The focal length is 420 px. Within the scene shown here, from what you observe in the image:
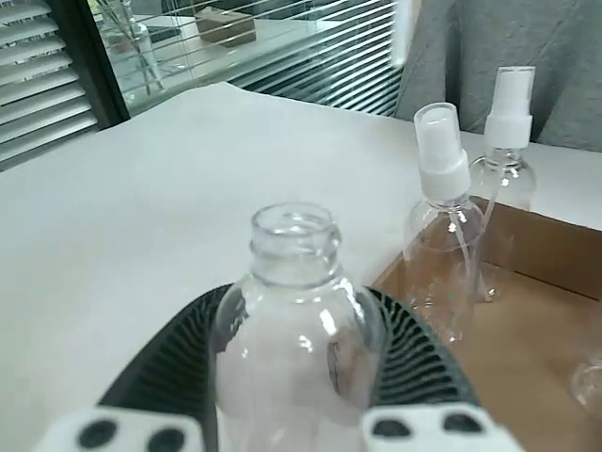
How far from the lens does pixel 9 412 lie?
285mm

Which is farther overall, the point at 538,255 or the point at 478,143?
the point at 478,143

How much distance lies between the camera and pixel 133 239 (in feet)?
1.42

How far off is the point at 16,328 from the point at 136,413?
1.132 ft

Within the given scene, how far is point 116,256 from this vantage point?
0.41 metres

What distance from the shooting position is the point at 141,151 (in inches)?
23.68

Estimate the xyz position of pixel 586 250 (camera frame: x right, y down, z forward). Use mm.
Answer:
(195, 17, 298)

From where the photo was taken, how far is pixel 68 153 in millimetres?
614

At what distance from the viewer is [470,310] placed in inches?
11.66

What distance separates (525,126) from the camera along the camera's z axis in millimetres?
249

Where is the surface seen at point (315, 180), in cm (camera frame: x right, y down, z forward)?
(0.9, -5.4, 49.6)

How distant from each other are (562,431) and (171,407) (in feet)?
0.84

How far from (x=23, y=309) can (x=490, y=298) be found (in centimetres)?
38.6

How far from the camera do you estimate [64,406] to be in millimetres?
288

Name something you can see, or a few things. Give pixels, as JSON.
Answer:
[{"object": "uncapped bottle", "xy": [292, 311]}]

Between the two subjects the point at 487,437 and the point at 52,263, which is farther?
the point at 52,263

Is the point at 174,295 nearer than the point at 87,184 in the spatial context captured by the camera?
Yes

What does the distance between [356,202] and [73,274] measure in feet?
0.94
